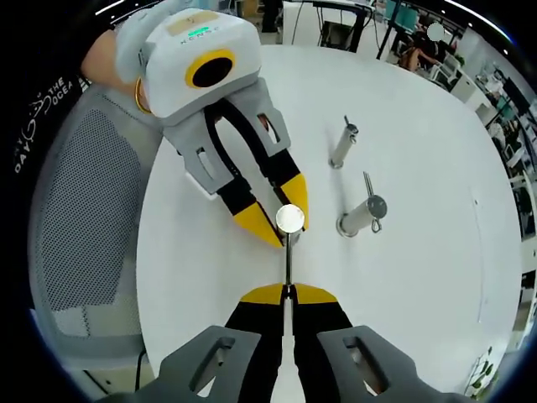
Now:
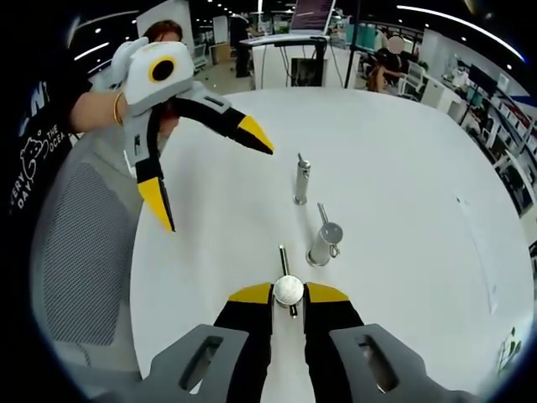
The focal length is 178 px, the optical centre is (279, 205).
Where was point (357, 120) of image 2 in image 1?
[394, 95]
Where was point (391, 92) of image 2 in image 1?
[423, 76]
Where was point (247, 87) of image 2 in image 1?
[272, 42]
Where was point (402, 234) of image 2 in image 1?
[425, 221]
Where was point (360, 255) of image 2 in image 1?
[386, 232]
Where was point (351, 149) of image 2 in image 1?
[388, 123]
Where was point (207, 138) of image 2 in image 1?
hidden
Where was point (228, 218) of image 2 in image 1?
[257, 172]
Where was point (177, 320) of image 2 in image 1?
[189, 280]
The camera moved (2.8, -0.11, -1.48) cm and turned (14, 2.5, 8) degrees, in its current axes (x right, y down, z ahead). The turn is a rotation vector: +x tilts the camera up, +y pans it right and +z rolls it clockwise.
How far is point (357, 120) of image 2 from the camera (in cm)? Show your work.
Same point in image 1: (394, 95)
Lens distortion: too large to triangulate
Estimated depth ≈ 35.0 cm
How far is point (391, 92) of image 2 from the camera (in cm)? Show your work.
Same point in image 1: (423, 76)
Lens distortion: too large to triangulate
Estimated depth ≈ 164.1 cm
